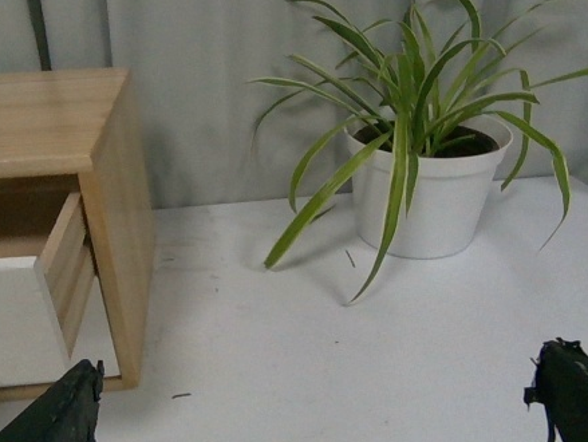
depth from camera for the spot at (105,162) Roughly 0.378 m
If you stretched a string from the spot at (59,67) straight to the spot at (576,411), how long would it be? Roughly 0.621 m
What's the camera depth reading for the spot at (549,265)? Roughly 0.617 m
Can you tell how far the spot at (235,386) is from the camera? Roughly 0.445 m
